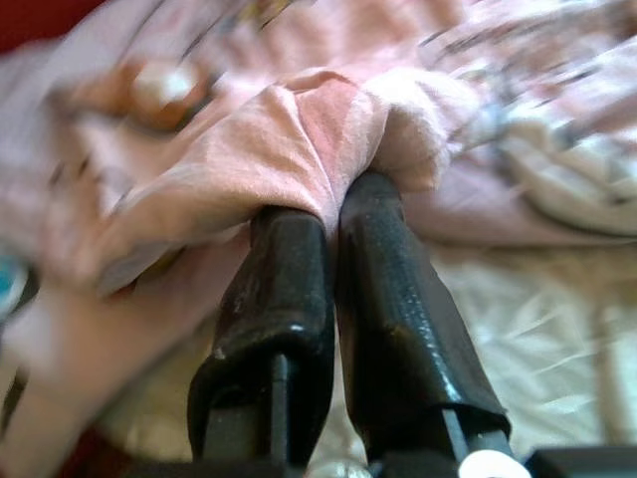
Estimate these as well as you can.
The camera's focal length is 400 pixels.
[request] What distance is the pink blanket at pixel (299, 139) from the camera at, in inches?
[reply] 3.1 in
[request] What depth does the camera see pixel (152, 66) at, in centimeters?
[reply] 29.3 cm
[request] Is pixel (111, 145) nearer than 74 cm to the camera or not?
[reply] Yes
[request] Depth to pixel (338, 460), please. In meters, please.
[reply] 0.247 m
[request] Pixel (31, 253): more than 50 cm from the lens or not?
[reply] No
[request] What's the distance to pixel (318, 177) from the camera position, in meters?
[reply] 0.074 m
